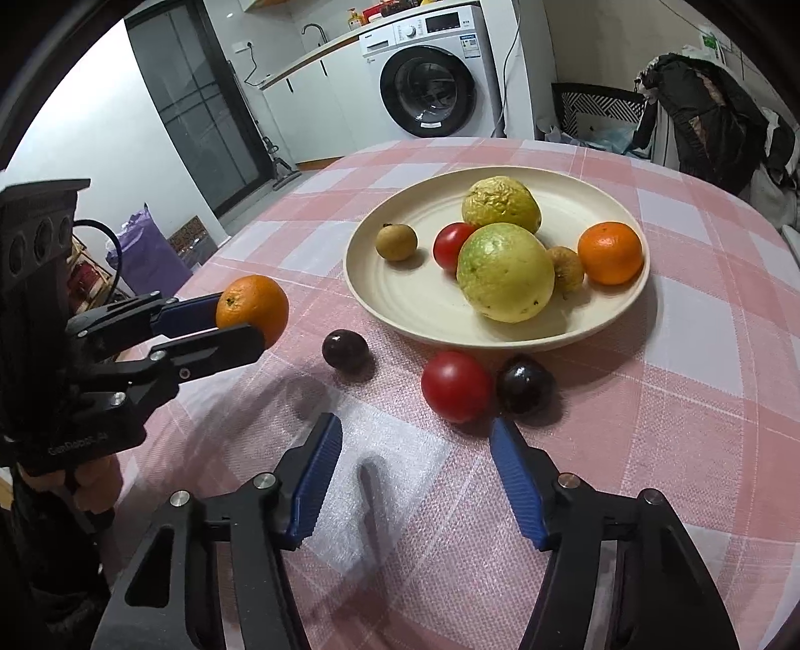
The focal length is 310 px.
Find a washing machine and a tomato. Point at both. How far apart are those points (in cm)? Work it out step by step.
Washing machine: at (462, 102), depth: about 98.3 cm
Tomato: at (456, 387), depth: about 11.6 cm
Difference across the image: about 106.5 cm
Depth difference = 98.3 - 11.6 = 86.7 cm
Total distance = sqrt(difference across the image^2 + depth difference^2) = sqrt(106.5^2 + 86.7^2) = 137.3 cm
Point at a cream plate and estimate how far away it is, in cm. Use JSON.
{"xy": [412, 294], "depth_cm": 18.7}
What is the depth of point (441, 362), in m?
0.124
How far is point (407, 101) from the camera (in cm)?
116.3
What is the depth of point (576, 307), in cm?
14.7
